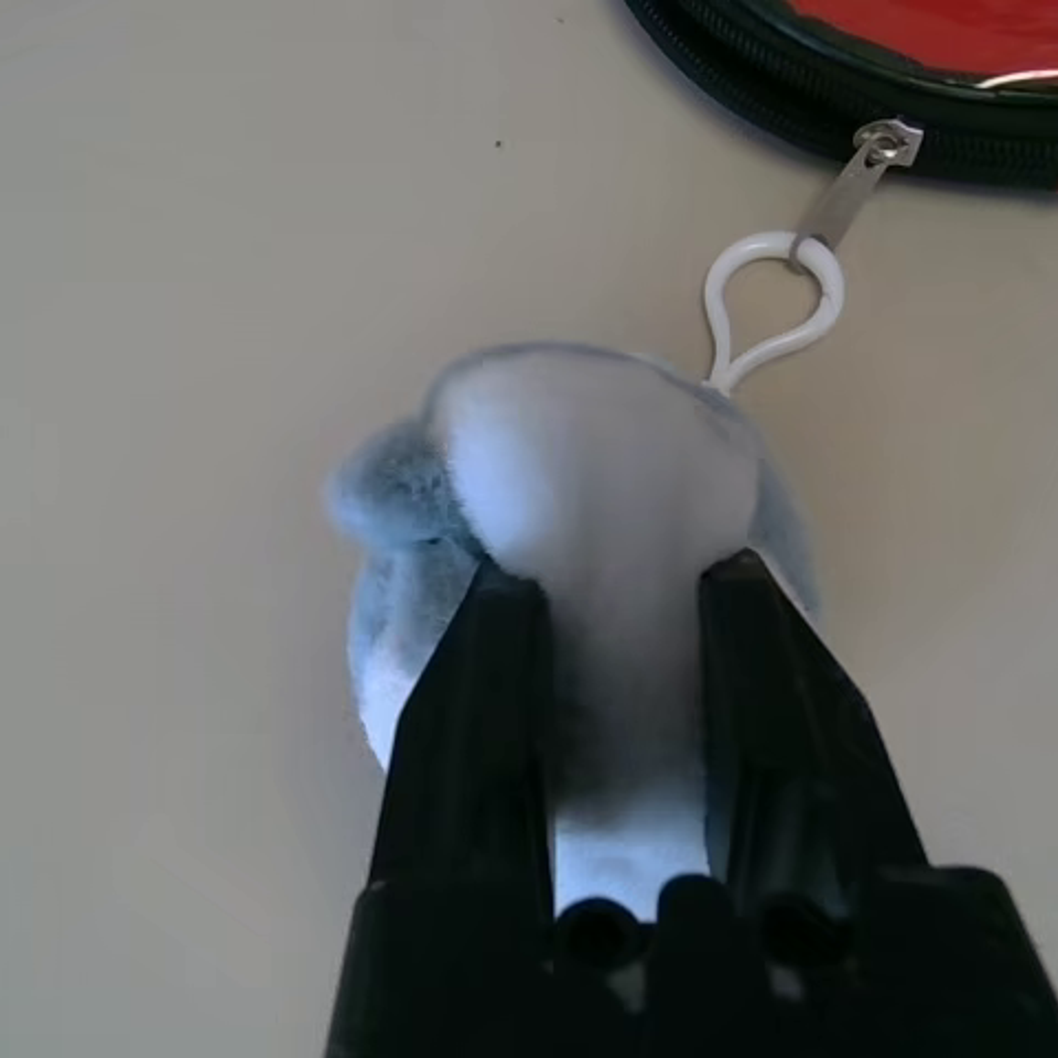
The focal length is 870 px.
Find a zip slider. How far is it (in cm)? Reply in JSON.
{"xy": [889, 144], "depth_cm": 17.0}
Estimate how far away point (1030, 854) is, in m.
0.14
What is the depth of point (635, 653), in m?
0.11
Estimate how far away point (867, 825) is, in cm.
7.5
